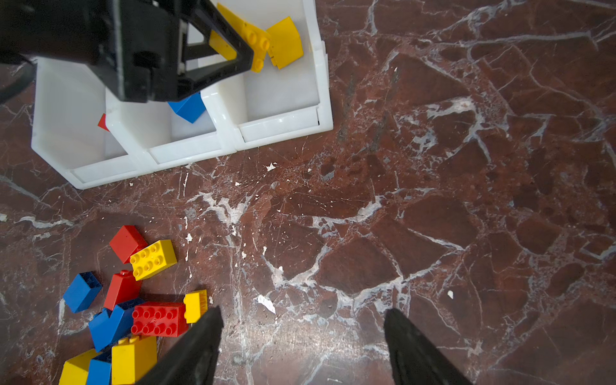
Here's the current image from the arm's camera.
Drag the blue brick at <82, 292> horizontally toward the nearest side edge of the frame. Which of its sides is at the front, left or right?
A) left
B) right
A) left
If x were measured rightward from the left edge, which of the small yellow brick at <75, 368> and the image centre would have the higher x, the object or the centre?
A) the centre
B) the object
A) the centre
